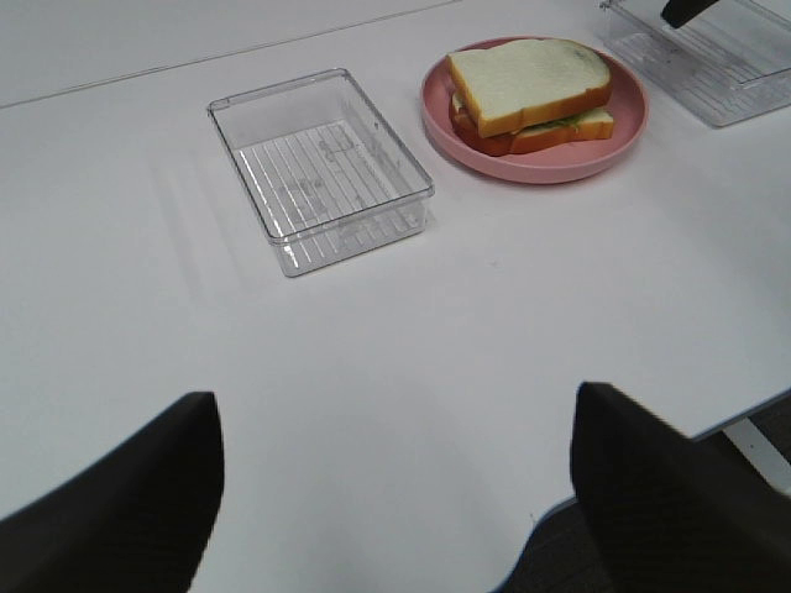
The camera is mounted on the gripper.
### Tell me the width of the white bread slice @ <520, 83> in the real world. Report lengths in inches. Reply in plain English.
Side to side, the width of the white bread slice @ <520, 83> is about 5.4 in.

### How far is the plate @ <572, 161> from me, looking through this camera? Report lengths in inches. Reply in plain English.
From the viewpoint of this photo, the plate @ <572, 161> is 21.6 in away.

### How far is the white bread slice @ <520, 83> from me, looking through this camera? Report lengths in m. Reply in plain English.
The camera sees the white bread slice @ <520, 83> at a depth of 0.545 m.

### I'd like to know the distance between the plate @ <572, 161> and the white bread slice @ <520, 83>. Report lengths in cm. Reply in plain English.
distance from the plate @ <572, 161> to the white bread slice @ <520, 83> is roughly 8.3 cm

